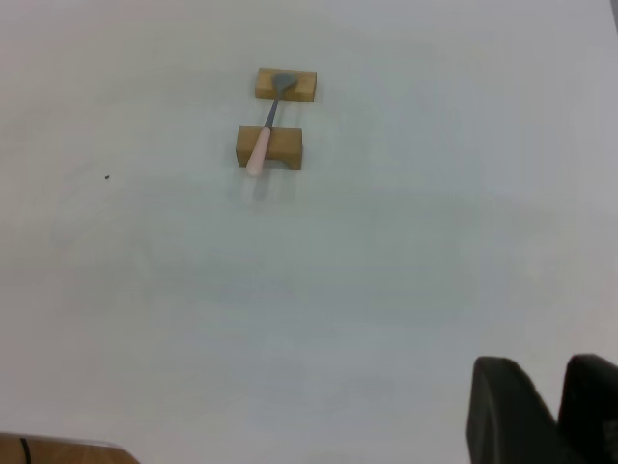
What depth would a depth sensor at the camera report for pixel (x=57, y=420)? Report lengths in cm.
around 44.6 centimetres
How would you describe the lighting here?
Soft and fairly even, with faint shadows.
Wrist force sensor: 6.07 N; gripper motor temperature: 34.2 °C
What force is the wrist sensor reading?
The wrist force sensor reads 6.07 N.
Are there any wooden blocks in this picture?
Yes, there are wooden blocks in the picture.
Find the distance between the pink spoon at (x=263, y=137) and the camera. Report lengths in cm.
around 53.2 centimetres
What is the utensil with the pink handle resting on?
It is resting across two wooden blocks.
